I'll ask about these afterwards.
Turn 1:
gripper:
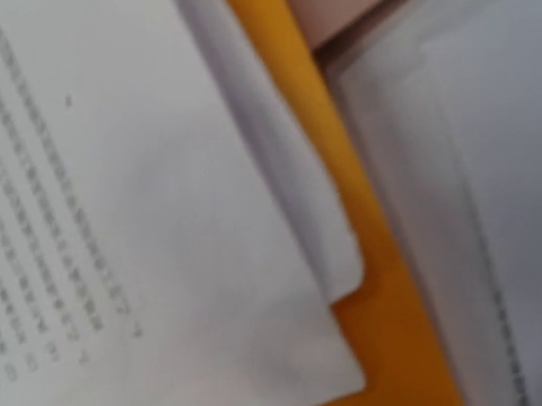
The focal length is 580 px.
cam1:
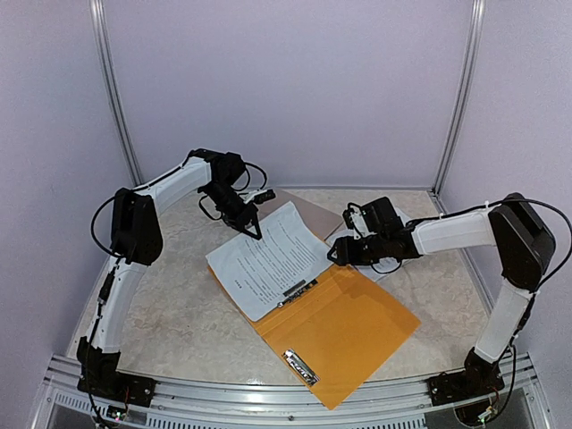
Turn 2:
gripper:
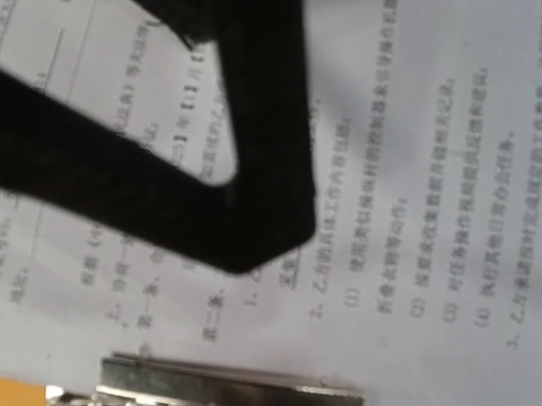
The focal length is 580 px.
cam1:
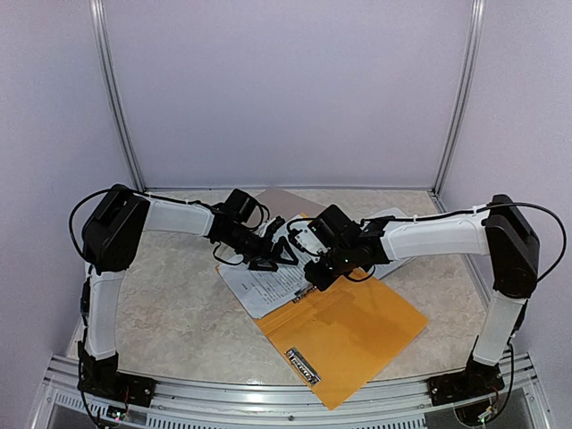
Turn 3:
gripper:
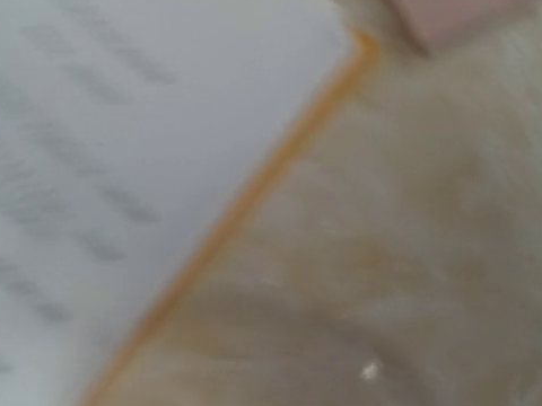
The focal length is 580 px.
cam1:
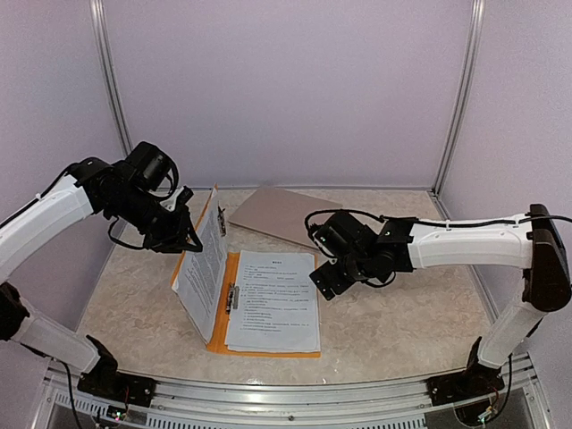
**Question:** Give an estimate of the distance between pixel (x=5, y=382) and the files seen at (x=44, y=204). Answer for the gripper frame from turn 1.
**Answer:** approx 5.5 centimeters

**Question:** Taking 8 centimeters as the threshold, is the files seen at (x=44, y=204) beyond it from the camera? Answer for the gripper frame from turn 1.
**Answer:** Yes.

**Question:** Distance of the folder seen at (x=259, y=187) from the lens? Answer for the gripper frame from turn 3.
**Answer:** About 22.0 centimeters from the camera.

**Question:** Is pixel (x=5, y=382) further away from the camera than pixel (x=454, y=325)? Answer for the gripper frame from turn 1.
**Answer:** Yes.

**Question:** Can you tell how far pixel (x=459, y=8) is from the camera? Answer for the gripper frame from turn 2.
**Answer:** Pixel (x=459, y=8) sits about 16.2 centimeters away.

